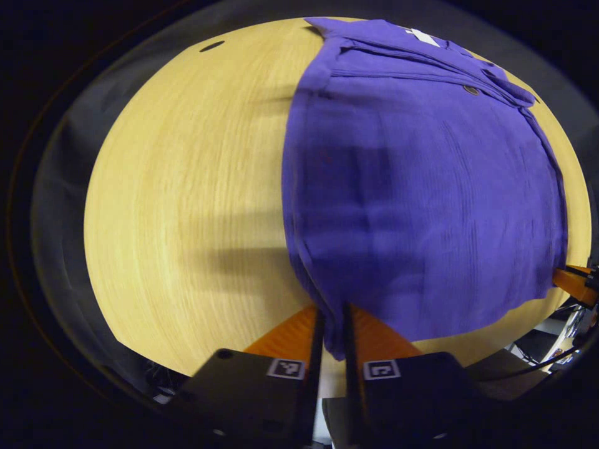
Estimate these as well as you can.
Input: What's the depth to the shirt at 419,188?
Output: about 129 millimeters
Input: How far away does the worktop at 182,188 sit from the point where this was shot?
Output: about 168 millimeters
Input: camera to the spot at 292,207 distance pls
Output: about 145 millimeters
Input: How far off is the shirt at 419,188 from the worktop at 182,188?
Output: about 208 millimeters
